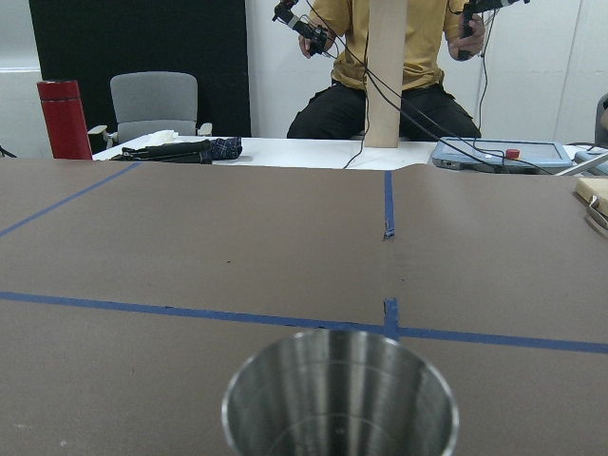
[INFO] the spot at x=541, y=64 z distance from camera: 224.0 cm
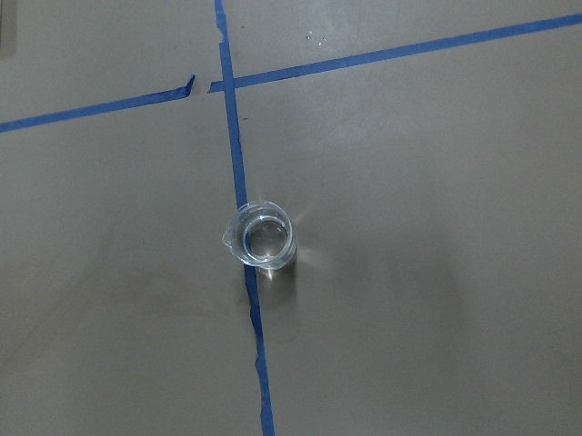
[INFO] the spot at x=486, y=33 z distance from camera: 38.5 cm
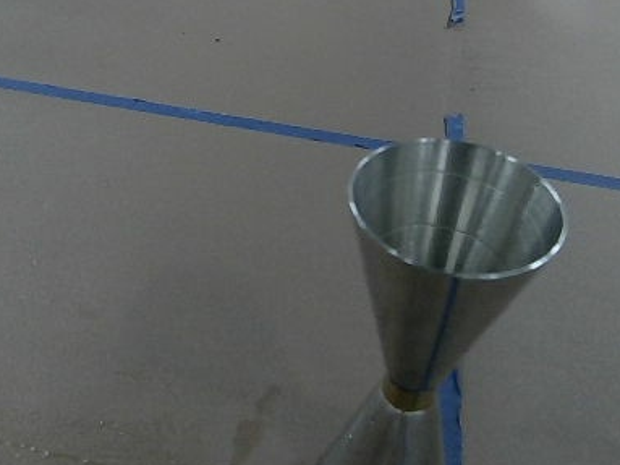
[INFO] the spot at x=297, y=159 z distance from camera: 36.6 cm
